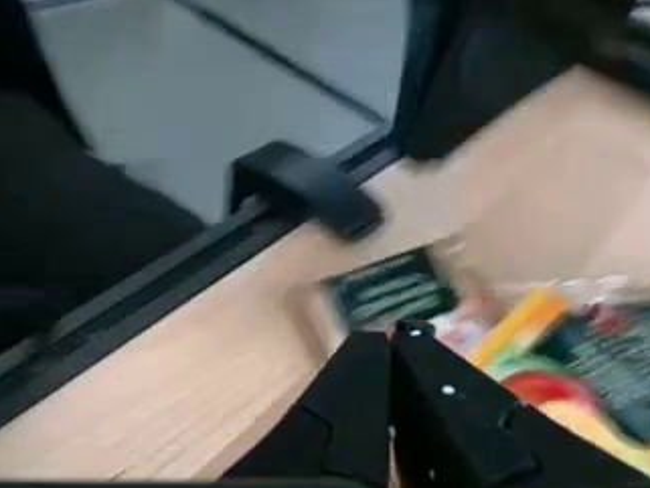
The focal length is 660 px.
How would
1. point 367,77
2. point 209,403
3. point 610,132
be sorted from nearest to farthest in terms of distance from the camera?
1. point 209,403
2. point 610,132
3. point 367,77

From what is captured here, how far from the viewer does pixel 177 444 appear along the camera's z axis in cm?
17.6

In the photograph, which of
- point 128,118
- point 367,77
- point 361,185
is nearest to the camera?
point 361,185

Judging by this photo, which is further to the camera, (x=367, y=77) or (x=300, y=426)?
(x=367, y=77)

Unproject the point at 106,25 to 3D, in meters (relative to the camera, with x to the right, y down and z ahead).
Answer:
(-0.651, -0.651, 1.934)

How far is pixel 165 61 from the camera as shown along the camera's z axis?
1.847 m

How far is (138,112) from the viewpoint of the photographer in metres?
1.644

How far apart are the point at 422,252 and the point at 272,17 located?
6.884 feet

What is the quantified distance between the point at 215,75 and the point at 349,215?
1.694 m

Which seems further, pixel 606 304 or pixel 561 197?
pixel 561 197

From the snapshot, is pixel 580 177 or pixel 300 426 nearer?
pixel 300 426

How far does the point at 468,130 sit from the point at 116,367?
0.136 meters

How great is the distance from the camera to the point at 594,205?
0.294 metres

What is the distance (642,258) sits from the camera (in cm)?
27.2

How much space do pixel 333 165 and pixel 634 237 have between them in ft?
0.441

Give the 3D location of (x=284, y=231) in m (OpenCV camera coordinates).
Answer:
(-0.015, -0.005, 0.243)

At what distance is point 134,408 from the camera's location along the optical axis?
0.181 m

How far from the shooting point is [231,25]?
208.6cm

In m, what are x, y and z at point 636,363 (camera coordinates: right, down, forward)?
(0.098, 0.037, 0.206)

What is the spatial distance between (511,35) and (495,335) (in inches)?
3.72

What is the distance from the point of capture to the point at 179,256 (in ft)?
0.739

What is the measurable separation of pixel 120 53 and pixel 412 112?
1.798 m

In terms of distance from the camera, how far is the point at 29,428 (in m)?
0.171
